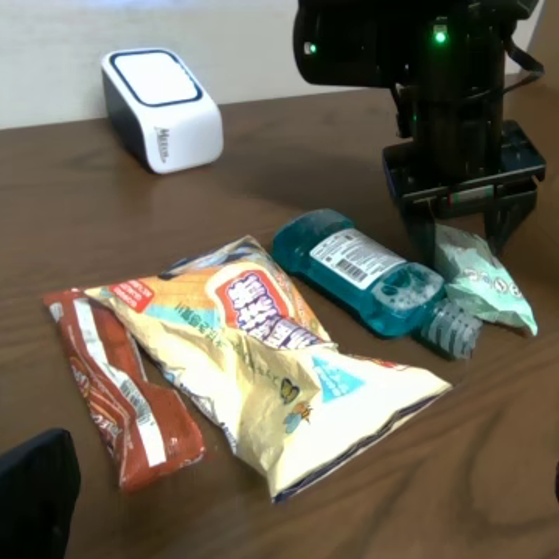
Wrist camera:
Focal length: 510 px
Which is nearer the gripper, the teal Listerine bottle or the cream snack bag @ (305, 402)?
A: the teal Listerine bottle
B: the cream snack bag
B

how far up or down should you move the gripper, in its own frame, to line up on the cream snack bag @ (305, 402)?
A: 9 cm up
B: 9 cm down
B

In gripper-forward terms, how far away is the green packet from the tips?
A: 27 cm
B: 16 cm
A

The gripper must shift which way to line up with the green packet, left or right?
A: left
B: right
B

